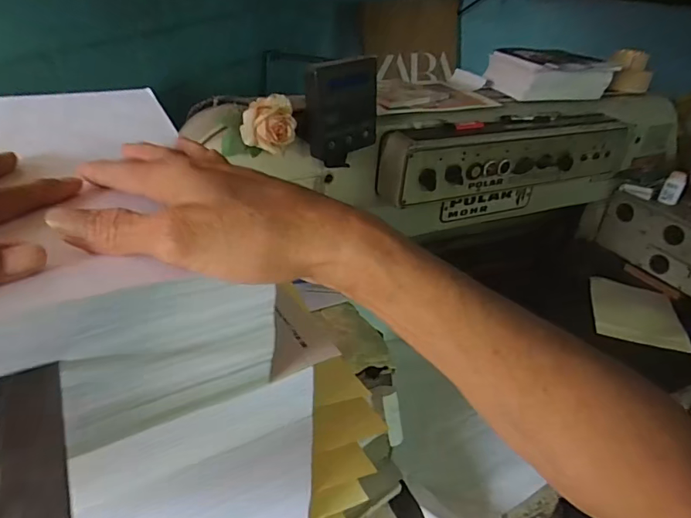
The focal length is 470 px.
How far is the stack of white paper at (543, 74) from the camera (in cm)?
107.4
